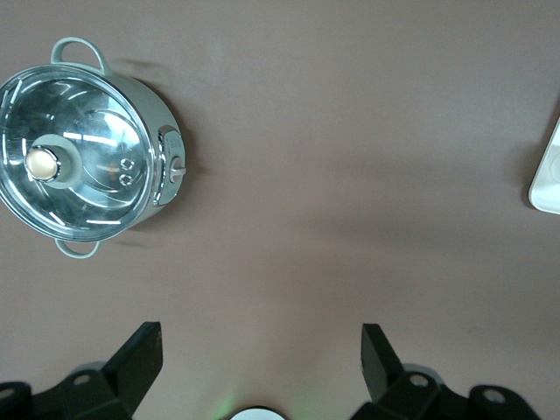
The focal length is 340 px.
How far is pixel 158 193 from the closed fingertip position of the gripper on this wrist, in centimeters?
38.1

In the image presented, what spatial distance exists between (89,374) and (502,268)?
69.0 centimetres

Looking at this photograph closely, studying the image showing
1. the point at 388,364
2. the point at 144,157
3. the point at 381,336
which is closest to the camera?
the point at 388,364

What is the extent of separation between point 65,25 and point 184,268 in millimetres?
449

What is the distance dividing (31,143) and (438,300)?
72.4cm

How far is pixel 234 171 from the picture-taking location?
0.592 m

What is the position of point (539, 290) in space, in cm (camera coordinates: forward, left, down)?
(62.7, -47.9, 14.2)

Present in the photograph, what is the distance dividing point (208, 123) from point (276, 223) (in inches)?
8.19

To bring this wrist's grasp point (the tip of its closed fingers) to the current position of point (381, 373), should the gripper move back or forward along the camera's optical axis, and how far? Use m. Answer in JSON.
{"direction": "back", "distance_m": 0.047}

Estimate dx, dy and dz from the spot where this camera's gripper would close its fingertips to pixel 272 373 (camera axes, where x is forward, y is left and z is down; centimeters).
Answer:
(53.7, 1.1, 26.9)

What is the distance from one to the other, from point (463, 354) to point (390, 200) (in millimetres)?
357

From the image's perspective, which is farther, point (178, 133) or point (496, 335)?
point (496, 335)

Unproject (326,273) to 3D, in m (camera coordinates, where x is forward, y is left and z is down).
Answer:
(0.636, -0.082, 0.112)

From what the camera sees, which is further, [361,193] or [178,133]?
[361,193]

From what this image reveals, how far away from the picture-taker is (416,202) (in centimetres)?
59.3

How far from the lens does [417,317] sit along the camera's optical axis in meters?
0.653

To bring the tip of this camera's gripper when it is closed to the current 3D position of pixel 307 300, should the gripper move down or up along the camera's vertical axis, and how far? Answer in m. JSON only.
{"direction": "down", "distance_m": 0.105}

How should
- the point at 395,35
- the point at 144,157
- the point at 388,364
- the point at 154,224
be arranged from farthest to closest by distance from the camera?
1. the point at 154,224
2. the point at 395,35
3. the point at 144,157
4. the point at 388,364

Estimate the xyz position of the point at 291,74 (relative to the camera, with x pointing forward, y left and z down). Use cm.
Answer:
(54.5, -1.5, -22.4)

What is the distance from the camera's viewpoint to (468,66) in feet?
1.741

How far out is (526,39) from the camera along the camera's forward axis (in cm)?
51.8

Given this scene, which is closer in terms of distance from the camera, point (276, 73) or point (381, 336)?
point (381, 336)

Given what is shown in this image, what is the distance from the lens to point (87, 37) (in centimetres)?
54.2

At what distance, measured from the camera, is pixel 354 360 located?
684 mm

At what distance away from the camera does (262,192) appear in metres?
0.600

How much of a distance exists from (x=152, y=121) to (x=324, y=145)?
272 millimetres

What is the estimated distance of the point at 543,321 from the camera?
2.112 ft
